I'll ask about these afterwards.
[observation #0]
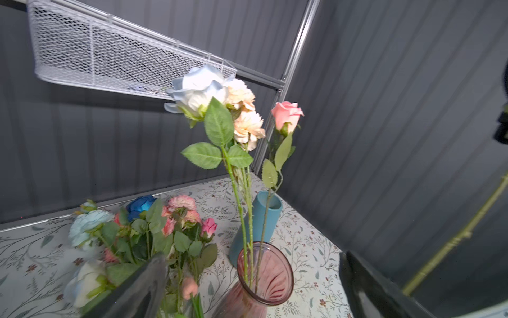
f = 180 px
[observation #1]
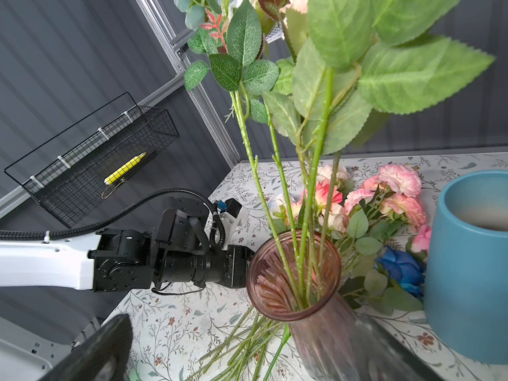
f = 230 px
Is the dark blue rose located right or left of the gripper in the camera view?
right
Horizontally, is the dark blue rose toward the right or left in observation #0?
left
